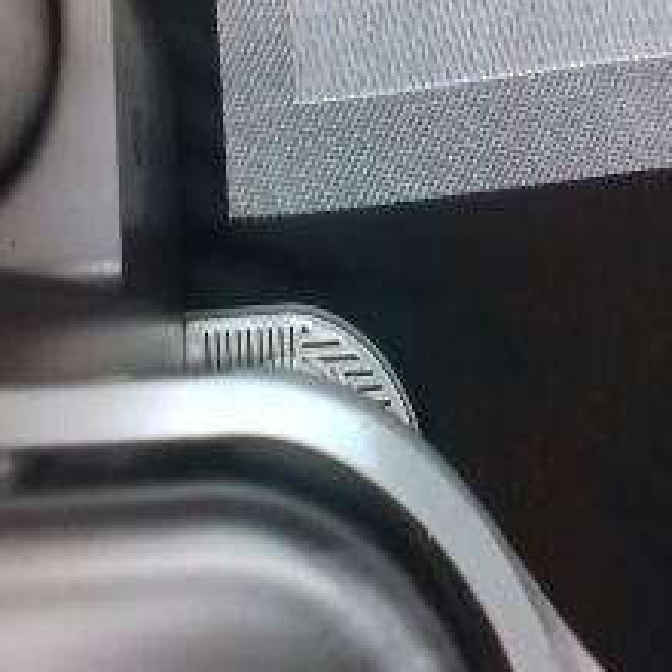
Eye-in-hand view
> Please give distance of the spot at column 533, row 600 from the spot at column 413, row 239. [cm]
30.3 centimeters.
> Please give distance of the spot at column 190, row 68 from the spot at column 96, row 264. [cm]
15.8 centimeters.
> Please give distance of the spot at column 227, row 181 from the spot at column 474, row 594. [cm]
31.9 centimeters.
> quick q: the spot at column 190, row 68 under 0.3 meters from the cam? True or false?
False.
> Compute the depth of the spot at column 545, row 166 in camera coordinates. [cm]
42.5 centimeters.
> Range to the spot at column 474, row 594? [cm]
12.7 centimeters.
